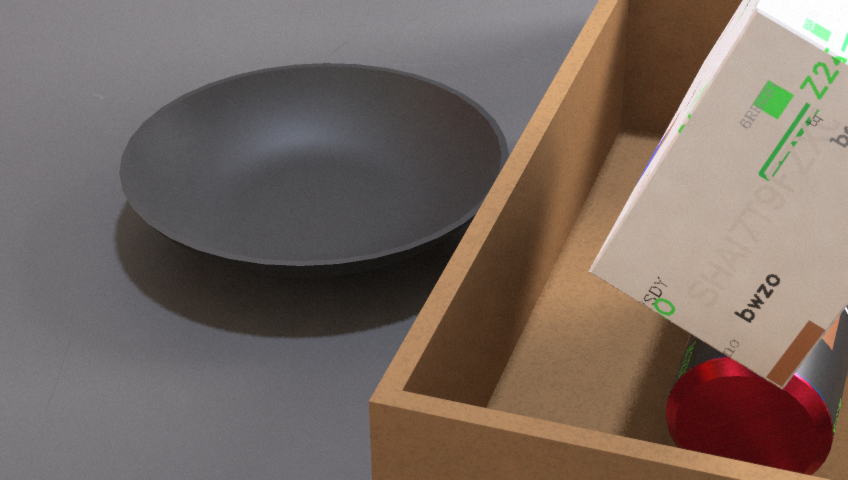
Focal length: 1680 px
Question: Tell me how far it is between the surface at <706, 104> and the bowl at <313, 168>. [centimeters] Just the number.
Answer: 28.8

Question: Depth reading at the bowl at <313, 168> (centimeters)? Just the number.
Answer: 71.7

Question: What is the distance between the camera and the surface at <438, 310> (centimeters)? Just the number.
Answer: 51.2

